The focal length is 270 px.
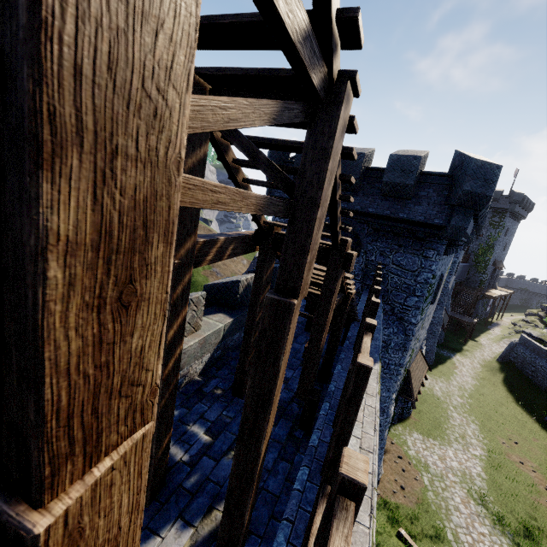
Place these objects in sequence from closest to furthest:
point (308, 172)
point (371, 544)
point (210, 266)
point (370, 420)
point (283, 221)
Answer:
point (308, 172)
point (371, 544)
point (370, 420)
point (283, 221)
point (210, 266)

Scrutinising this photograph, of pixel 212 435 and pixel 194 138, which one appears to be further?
pixel 212 435

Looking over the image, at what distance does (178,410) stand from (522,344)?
4094 cm

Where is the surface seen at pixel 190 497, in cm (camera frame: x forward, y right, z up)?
(400, -122, -327)

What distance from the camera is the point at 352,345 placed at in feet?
24.8

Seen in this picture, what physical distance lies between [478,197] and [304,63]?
12602 mm

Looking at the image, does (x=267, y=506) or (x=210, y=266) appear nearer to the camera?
(x=267, y=506)

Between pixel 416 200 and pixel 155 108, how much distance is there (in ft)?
45.3

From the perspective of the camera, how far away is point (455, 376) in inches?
1163

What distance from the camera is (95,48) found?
481 millimetres

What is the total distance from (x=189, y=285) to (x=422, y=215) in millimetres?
12090

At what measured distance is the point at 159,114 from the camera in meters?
0.64

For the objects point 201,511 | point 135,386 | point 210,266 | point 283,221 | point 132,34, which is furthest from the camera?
point 210,266

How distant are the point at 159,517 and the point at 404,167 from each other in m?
13.7

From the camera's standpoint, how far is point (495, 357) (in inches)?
1389

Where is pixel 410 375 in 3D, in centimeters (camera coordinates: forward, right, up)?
(1650, 828, -616)

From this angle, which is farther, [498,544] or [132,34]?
[498,544]

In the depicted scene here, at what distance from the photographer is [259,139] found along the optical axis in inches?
121

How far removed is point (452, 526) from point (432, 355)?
1946cm

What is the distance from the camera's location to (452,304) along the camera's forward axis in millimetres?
47344

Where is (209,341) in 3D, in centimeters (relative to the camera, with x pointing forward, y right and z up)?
(673, -157, -167)

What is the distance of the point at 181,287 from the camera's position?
3182 millimetres

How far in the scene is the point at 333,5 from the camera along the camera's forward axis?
1662 mm
